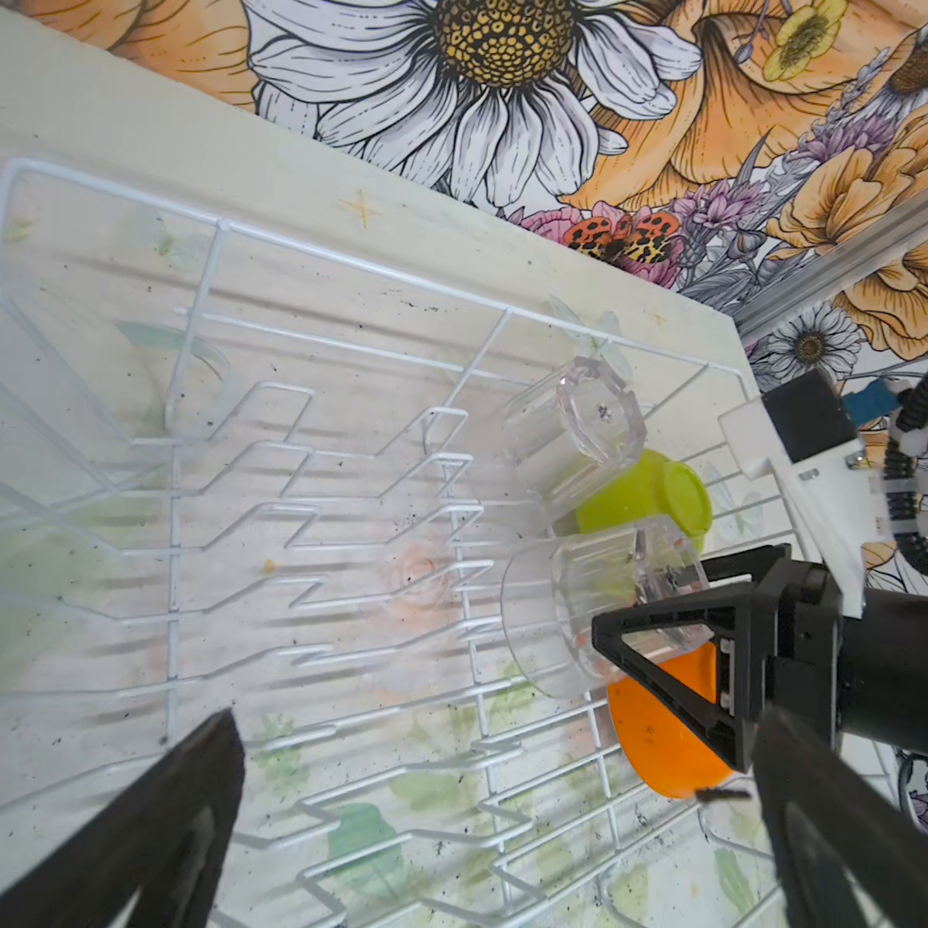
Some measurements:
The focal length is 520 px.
The lime-green bowl at x=653, y=493 left of the gripper?
=> No
If the gripper moves 0.2 meters in the direction it points, is it still short of the lime-green bowl at x=653, y=493, or not?
=> Yes
